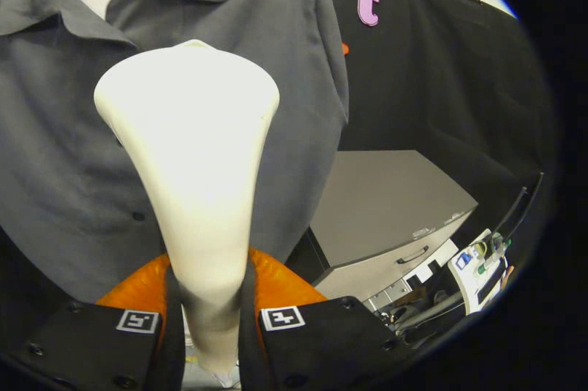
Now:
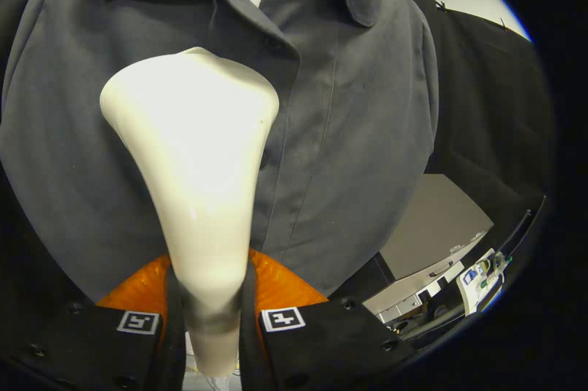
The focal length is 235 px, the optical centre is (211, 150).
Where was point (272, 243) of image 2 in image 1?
hidden
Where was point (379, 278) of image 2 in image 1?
[320, 264]
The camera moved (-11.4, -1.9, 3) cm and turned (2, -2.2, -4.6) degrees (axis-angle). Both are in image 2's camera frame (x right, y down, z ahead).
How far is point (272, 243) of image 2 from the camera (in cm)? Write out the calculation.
In image 1: hidden, so can't triangulate
Estimated depth ≈ 21.1 cm
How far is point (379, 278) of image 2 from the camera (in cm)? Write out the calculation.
In image 1: (320, 264)
Lens distortion: too large to triangulate
Estimated depth ≈ 23.9 cm
